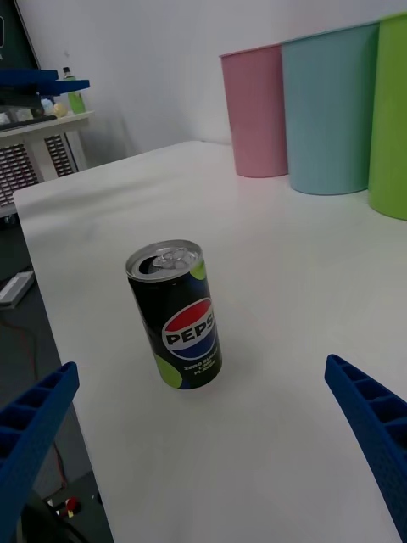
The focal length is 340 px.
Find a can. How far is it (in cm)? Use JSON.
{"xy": [171, 291], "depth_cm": 20.5}
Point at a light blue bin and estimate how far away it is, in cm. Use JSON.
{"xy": [328, 91], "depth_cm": 45.4}
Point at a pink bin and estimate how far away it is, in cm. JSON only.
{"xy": [254, 95], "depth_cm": 58.9}
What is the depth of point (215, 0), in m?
0.79
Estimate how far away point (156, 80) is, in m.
1.20
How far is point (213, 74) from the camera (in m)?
0.91
